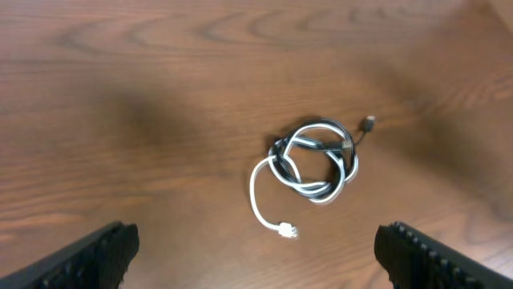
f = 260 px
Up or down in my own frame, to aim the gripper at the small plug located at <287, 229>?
down
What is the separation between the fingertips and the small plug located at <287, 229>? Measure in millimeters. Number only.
266
